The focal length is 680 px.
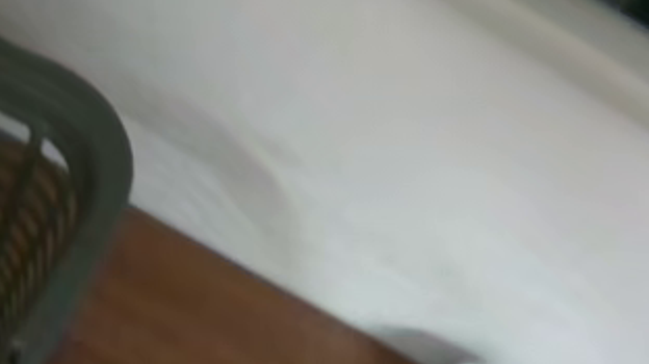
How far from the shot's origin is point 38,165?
38.9cm

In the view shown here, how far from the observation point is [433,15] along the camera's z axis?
1.475 ft

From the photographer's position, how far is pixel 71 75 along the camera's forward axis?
1.207 feet

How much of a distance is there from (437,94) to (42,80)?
270mm

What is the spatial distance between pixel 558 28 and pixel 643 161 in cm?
11.8

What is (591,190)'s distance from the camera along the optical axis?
1.704 feet

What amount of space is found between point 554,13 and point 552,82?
4.6 centimetres

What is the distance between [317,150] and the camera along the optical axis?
557 millimetres

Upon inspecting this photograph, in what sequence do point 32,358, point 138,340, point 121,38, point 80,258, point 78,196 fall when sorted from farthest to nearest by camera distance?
point 138,340, point 121,38, point 78,196, point 80,258, point 32,358

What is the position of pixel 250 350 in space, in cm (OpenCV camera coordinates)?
(-7.3, 16.3, 65.1)

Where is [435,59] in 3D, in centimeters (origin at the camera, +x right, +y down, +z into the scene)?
(7.2, -8.3, 47.2)

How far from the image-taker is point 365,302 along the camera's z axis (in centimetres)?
68.9

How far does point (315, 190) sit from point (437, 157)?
0.375ft

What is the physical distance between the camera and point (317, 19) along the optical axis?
0.471 meters

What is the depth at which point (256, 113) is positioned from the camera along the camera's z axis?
0.546 metres

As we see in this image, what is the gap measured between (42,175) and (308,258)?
321mm

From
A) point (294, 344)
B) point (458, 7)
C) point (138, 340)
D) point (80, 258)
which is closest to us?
point (80, 258)

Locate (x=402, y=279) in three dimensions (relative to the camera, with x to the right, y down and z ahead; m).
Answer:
(0.070, 0.091, 0.649)

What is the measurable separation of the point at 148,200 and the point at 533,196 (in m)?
0.354

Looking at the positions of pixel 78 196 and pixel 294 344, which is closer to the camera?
pixel 78 196

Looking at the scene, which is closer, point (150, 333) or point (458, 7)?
point (458, 7)

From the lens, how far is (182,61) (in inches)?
20.67

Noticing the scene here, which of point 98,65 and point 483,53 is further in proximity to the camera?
point 98,65
